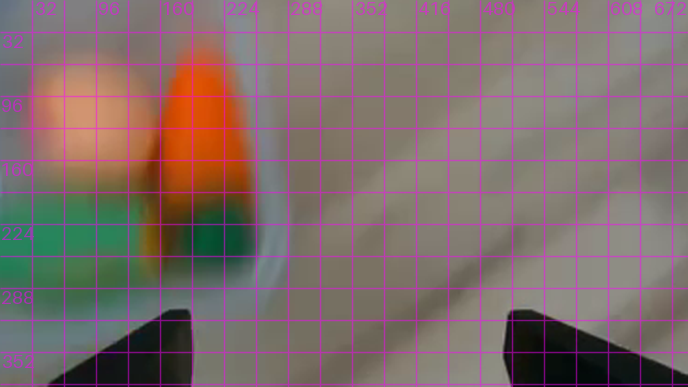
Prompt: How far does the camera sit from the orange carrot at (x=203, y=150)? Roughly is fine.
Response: 0.23 m

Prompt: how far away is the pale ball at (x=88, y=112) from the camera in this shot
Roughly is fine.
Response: 0.23 m

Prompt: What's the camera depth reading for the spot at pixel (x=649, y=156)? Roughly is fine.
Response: 0.27 m

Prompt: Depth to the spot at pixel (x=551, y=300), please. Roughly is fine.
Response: 0.27 m

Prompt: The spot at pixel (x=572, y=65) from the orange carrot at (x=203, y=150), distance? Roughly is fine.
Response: 0.17 m

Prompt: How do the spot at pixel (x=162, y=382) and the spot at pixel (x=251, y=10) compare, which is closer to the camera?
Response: the spot at pixel (x=162, y=382)

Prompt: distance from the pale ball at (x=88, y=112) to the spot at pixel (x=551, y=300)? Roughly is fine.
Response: 0.21 m

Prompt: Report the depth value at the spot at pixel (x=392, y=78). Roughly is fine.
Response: 0.28 m

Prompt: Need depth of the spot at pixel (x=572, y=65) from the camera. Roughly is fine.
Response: 0.28 m

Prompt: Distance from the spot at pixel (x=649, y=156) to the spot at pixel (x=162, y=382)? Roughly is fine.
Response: 0.25 m

